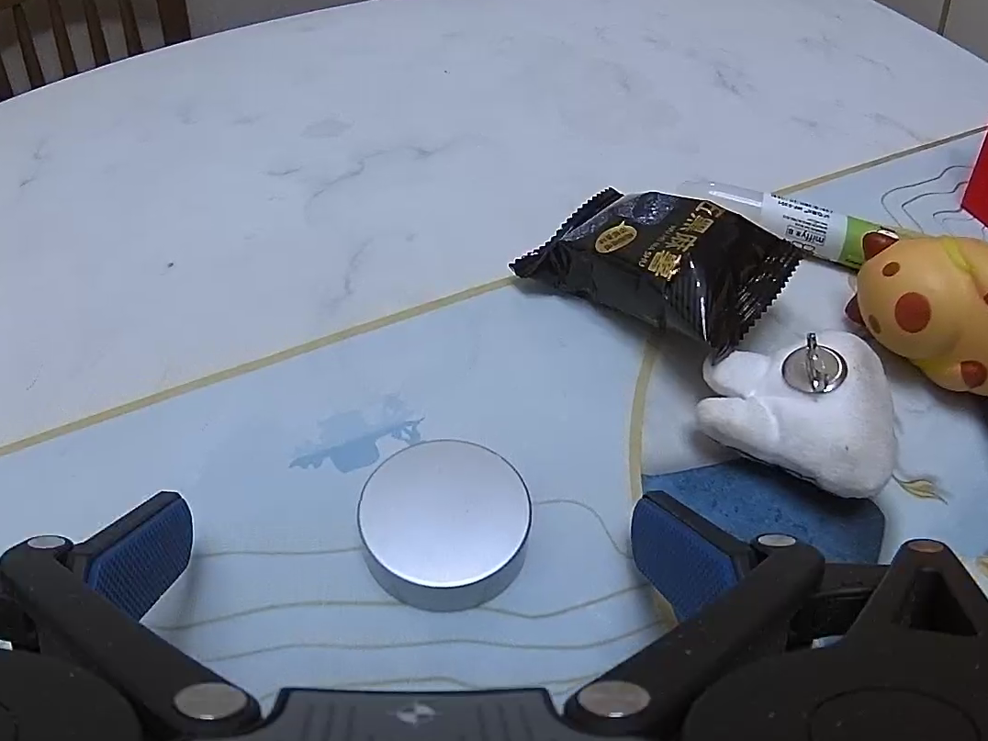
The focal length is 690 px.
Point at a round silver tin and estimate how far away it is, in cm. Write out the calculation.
Pixel: (445, 523)
Endpoints: (357, 525), (531, 525)
Apparent size = 531 − 357 = 174 px
Real size ≈ 3.9 cm
Distance = focal length × real size ÷ apparent size = 690 × 3.9 ÷ 174 = 15.5 cm
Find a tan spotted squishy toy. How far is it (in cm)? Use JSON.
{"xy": [957, 314], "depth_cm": 15.4}
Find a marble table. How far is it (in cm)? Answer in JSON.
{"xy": [236, 126], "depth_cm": 31.4}
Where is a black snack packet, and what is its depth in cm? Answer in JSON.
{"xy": [658, 264], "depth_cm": 18.3}
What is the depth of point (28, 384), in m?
0.20
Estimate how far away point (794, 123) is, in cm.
30.0
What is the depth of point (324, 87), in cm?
33.8
